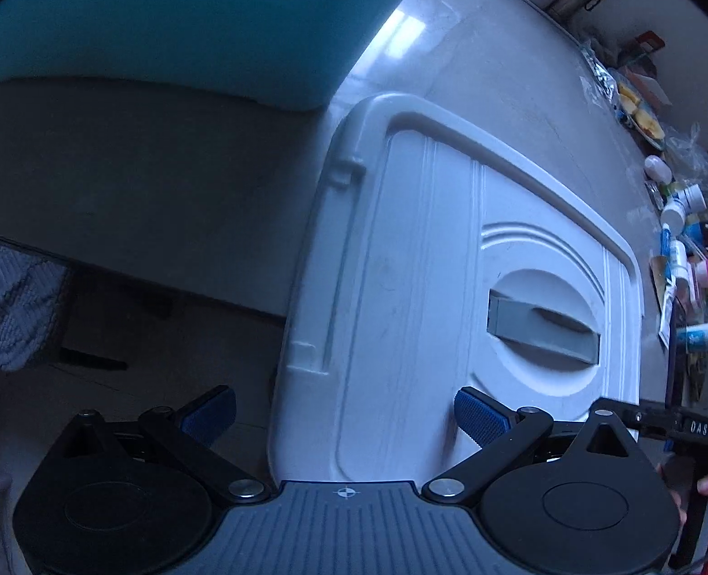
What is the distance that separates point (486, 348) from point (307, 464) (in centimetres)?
9.4

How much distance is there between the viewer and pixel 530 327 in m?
0.160

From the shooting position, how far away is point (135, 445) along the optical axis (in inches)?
2.97

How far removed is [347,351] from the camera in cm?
12.3

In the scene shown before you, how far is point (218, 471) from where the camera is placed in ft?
0.210

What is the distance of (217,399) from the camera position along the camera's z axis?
108 mm

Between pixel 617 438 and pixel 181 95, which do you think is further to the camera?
pixel 181 95

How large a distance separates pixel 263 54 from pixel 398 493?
154mm

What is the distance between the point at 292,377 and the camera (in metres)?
0.113

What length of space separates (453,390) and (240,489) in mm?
103

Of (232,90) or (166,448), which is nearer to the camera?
(166,448)

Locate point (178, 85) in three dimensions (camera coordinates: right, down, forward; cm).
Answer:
(-8.3, -9.9, 12.8)

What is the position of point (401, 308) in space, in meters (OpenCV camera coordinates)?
(0.019, 0.008, 0.137)

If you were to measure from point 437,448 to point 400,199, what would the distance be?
0.107 m

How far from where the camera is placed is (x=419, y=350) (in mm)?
136

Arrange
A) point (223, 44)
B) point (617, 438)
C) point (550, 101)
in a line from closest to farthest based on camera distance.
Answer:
point (617, 438) < point (223, 44) < point (550, 101)

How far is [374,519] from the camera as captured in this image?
51 mm

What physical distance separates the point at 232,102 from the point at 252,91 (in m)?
0.011

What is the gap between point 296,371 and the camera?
11.4cm

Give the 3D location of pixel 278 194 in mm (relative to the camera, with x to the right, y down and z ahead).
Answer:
(-31, -39, 136)

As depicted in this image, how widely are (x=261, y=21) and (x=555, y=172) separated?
23.7 centimetres

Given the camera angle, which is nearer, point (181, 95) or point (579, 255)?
point (181, 95)

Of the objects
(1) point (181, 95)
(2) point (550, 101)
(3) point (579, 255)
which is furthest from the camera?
(2) point (550, 101)
